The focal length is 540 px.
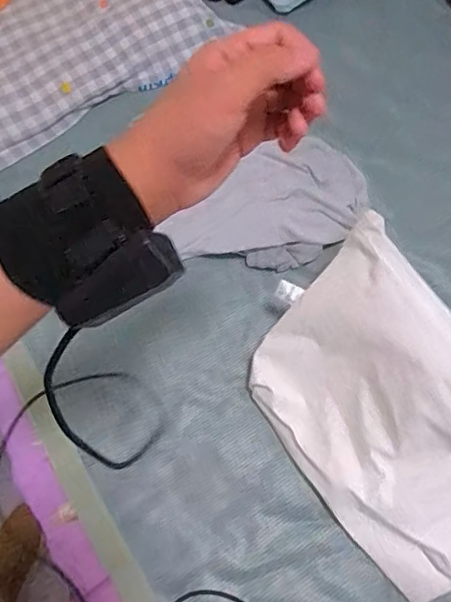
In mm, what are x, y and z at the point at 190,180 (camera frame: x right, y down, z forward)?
(-20, -74, 319)

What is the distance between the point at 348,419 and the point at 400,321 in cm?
16.2

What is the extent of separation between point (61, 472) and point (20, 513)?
1.657 ft

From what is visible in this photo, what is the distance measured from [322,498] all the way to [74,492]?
0.351 m

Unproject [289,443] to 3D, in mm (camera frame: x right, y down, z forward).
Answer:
(94, 195, 782)

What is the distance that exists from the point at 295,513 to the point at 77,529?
1.004 ft

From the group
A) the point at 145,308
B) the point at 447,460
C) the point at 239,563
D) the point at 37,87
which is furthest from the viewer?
the point at 37,87

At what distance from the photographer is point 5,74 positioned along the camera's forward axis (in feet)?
3.228

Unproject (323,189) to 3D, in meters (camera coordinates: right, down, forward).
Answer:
(0.168, -0.193, 0.881)

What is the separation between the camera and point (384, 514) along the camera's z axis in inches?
26.79

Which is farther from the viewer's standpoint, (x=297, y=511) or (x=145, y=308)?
(x=145, y=308)

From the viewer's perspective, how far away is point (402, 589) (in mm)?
723

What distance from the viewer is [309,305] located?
2.366ft

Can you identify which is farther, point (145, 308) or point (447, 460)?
point (145, 308)

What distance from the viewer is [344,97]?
955 mm

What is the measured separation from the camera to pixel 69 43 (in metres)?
1.002

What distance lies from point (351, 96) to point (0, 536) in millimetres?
1154

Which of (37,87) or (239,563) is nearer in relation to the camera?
(239,563)

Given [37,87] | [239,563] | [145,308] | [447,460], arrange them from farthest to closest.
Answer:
[37,87], [145,308], [239,563], [447,460]

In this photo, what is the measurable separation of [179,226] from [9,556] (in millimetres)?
815

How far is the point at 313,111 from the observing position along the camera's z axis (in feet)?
1.015

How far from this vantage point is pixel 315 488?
0.768 m

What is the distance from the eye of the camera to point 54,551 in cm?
81.6
